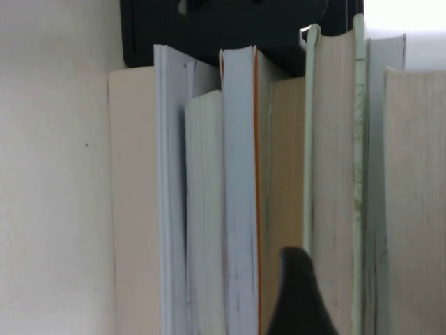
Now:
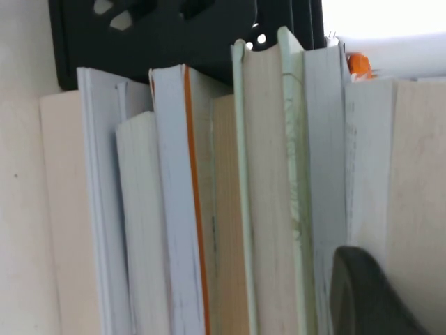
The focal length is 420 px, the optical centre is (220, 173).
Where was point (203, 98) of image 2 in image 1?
[268, 81]
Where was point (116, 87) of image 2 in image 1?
[185, 66]
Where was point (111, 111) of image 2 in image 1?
[180, 88]
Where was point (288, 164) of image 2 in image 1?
[354, 147]
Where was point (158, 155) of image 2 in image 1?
[224, 132]
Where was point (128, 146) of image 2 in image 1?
[195, 123]
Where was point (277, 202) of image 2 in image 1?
[339, 183]
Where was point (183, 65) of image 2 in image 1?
[254, 47]
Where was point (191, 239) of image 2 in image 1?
[251, 215]
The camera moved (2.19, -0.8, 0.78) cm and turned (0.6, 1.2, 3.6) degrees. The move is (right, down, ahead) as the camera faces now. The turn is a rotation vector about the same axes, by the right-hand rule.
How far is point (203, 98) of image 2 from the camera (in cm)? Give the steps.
Same point in image 1: (268, 81)
Lens distortion: small
Corrected for the turn = (268, 81) rotated by (-0.6, -1.2, -3.6) degrees = (253, 83)
Disparity in x = 253 - 203 = 50 px
Pixels from centre = 253 - 220 = 33 px
Depth = (focal length * move right - pixels from centre * move ahead) / disparity = (420 * 2.19 - 33 * 0.78) / 50 = (919.8 - 25.74) / 50 = 894.06 / 50 = 17.9 cm
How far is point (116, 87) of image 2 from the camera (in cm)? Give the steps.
Same point in image 1: (185, 66)
Lens distortion: small
Corrected for the turn = (185, 66) rotated by (-0.6, -1.2, -3.6) degrees = (170, 73)
Disparity in x = 170 - 116 = 54 px
Pixels from centre = 170 - 220 = -50 px
Depth = (focal length * move right - pixels from centre * move ahead) / disparity = (420 * 2.19 - (-50) * 0.78) / 54 = (919.8 - (-39)) / 54 = 958.8 / 54 = 17.8 cm
